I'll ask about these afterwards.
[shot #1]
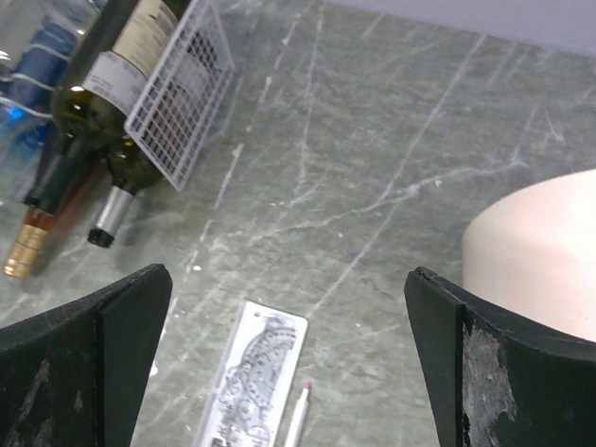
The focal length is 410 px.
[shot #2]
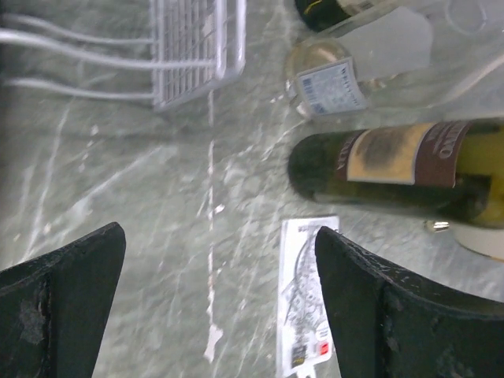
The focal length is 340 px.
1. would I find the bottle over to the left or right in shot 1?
left
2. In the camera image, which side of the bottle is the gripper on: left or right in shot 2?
left
